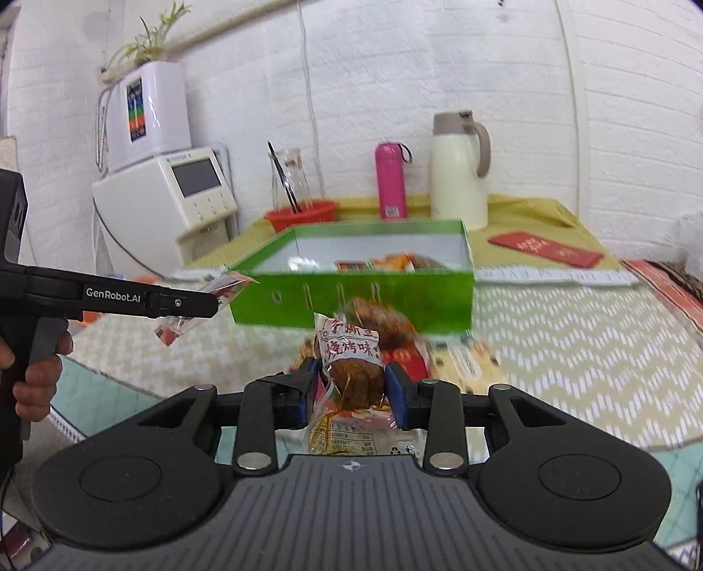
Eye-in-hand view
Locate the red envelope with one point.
(545,247)

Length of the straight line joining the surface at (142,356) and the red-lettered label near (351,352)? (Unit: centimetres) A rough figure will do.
33 cm

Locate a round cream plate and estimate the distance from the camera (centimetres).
I'd need a view that shows the round cream plate, and this one doesn't.

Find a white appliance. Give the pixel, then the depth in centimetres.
(175,197), 71 cm

